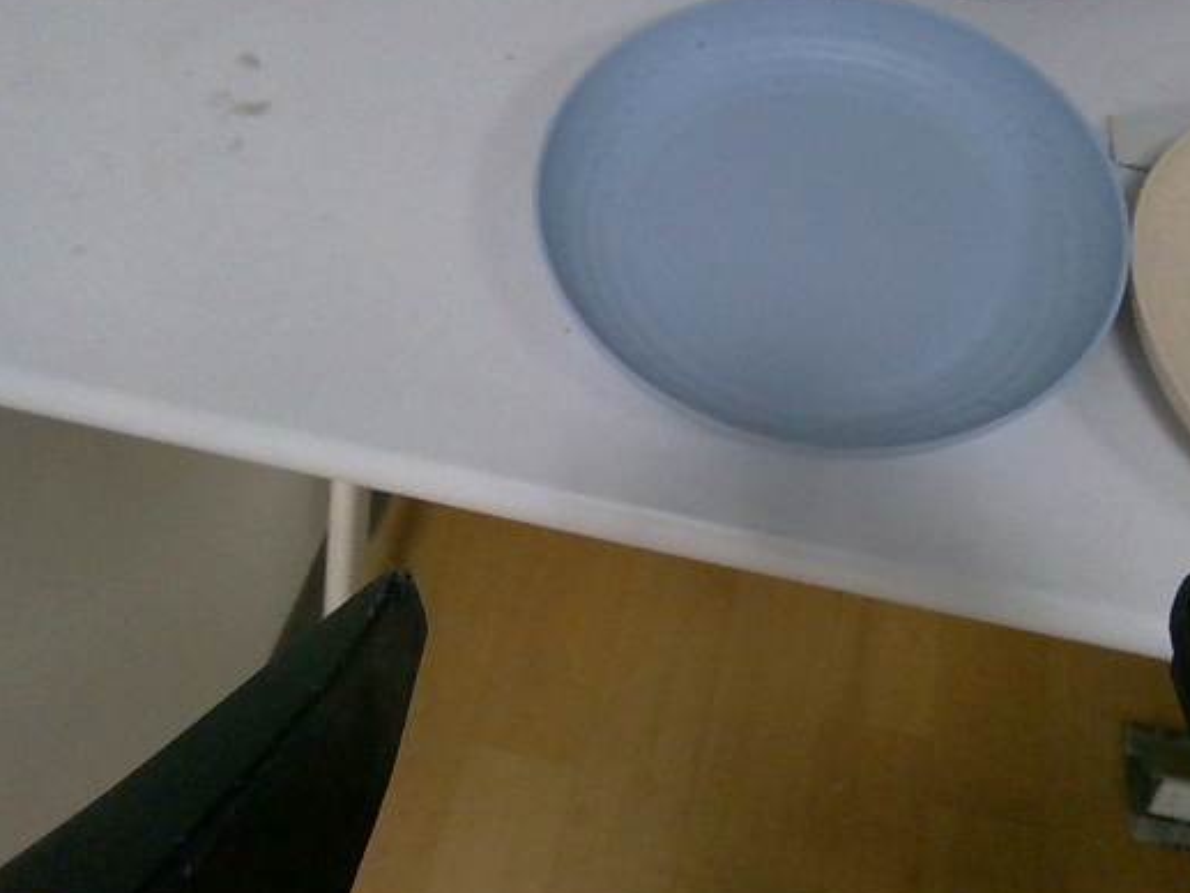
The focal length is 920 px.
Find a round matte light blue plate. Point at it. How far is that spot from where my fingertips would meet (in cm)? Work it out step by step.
Where the fingertips would meet: pixel (775, 580), depth: about 10.2 cm
Round matte light blue plate: pixel (829, 217), depth: about 37.4 cm
Ahead = object depth - fingertip depth = 37.4 - 10.2 = 27.2 cm
Right of the fingertips: about 4.6 cm
Down from the fingertips: about -9.0 cm
Straight-line distance = sqrt(ahead^2 + right^2 + down^2) = sqrt(27.2^2 + 4.6^2 + (-9.0)^2) = 29.0 cm
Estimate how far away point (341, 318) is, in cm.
34.0
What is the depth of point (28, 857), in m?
0.06
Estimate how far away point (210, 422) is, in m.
0.32
